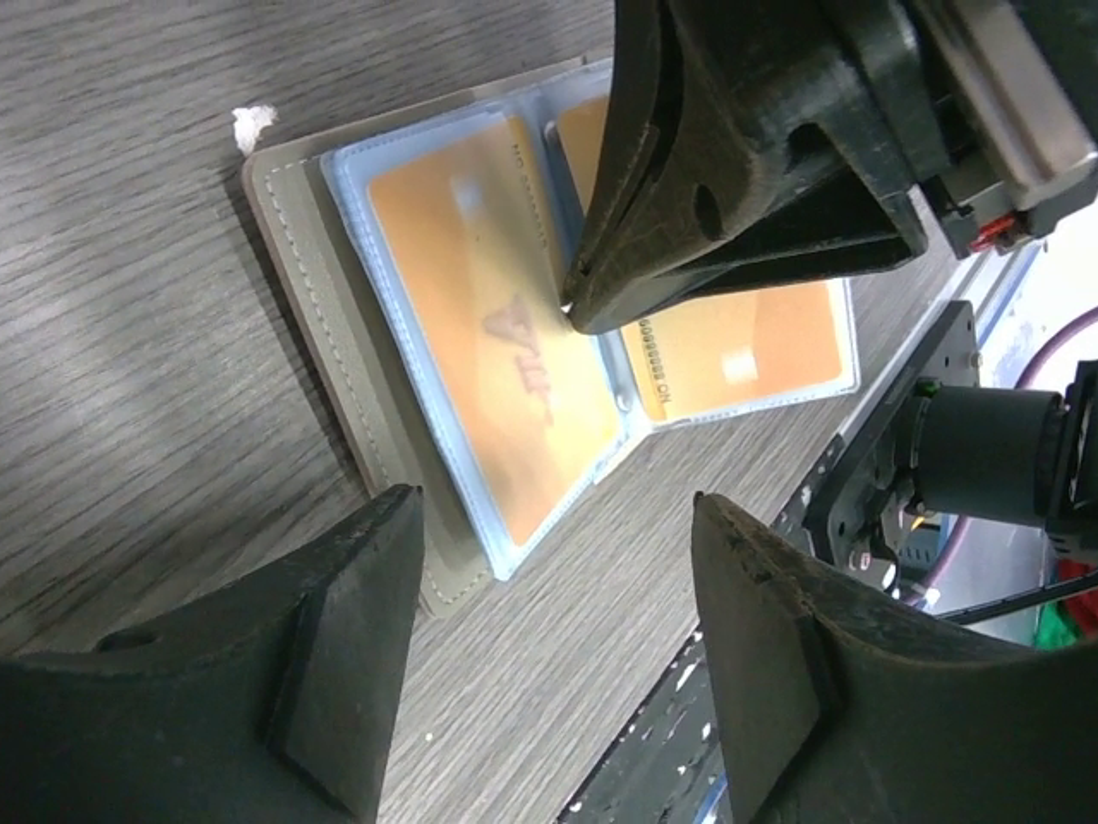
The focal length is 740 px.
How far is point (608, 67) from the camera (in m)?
0.191
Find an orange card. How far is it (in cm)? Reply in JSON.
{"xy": [464, 215], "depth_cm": 15.4}
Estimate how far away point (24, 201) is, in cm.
11.0
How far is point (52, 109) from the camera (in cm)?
11.1
